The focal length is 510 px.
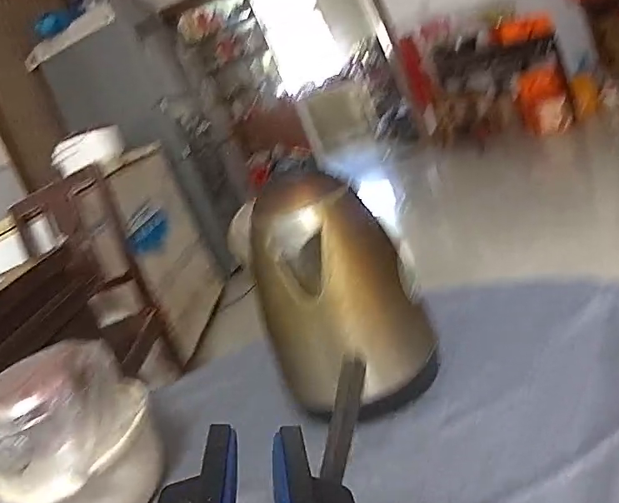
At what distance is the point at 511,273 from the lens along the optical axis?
1896 millimetres

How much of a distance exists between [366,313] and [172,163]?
2.63 meters

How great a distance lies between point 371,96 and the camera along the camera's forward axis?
458.1cm

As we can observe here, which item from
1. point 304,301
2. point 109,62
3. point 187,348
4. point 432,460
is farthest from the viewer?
point 109,62

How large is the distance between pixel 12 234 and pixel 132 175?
0.71m

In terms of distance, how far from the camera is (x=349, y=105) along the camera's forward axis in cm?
463.4

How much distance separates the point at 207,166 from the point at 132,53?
889 millimetres

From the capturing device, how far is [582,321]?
459 mm

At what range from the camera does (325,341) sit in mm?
430

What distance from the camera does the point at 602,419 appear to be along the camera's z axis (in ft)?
1.09

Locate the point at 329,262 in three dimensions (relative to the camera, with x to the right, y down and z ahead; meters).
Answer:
(0.016, 0.009, 0.411)

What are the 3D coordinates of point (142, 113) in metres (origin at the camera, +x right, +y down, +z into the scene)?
(-0.954, -0.822, 2.809)

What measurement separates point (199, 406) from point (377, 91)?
4.39 m

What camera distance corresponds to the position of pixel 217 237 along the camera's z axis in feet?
9.80

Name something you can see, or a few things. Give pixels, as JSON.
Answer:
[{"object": "dark flat handle", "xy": [345, 414]}]

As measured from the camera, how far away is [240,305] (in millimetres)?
2610

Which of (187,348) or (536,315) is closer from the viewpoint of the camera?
(536,315)

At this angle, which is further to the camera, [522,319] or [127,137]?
[127,137]
